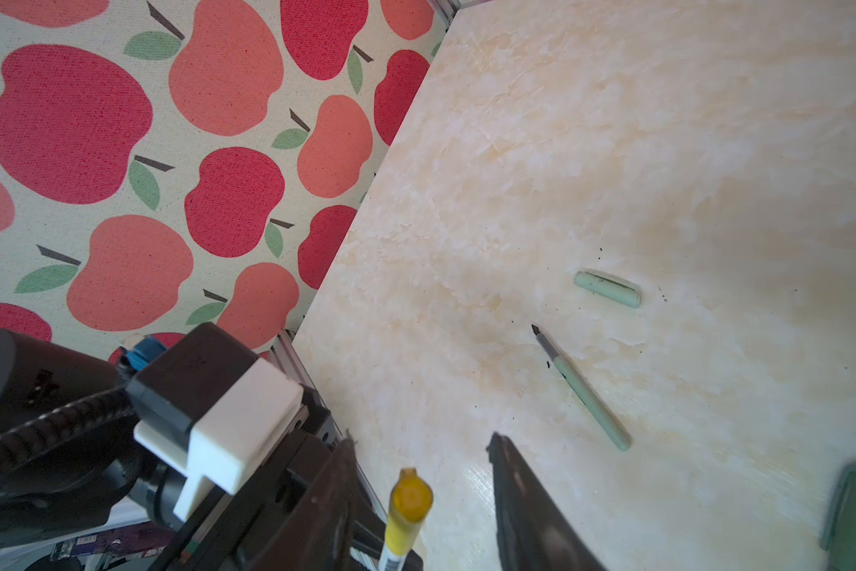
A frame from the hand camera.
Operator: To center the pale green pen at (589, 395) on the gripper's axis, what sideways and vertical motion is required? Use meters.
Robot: right 0.149 meters, down 0.129 meters
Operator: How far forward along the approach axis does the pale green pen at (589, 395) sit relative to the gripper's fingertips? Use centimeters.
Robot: 14.0 centimeters
